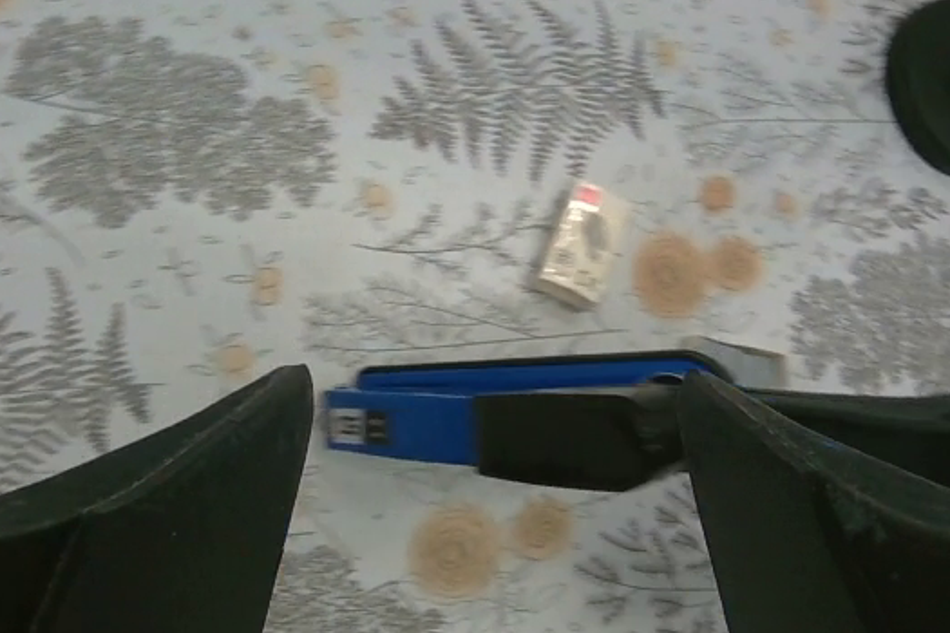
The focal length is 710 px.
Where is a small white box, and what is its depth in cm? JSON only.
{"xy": [574, 270], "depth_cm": 32.6}
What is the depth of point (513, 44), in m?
0.352
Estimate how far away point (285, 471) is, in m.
0.135
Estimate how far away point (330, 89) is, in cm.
32.0
